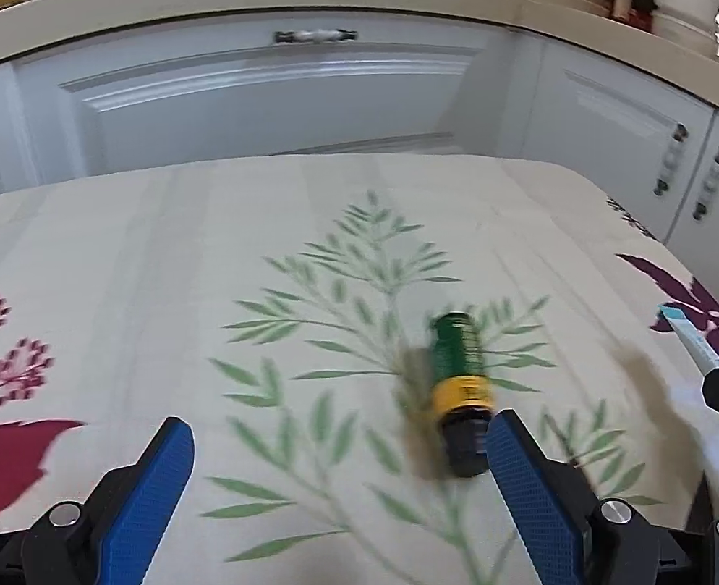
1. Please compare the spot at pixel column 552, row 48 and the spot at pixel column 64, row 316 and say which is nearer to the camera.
The spot at pixel column 64, row 316.
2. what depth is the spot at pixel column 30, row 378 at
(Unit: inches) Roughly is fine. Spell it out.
Seven inches.
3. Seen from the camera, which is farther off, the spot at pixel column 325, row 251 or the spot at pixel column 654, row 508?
The spot at pixel column 325, row 251.
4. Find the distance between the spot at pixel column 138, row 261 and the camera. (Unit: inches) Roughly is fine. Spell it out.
Nine inches.
